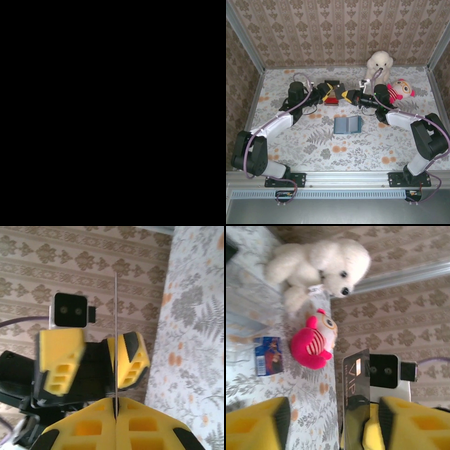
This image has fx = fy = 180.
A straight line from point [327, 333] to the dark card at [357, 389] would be 38.5 cm long.
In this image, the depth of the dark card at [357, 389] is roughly 12.7 cm.
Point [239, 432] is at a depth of 5.9 cm.
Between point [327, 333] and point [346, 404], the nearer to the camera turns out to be point [346, 404].
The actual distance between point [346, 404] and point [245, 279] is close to 32.8 cm.
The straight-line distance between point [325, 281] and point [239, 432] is 37.1 cm.
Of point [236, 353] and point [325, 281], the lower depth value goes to point [236, 353].
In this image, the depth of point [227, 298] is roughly 29.6 cm.
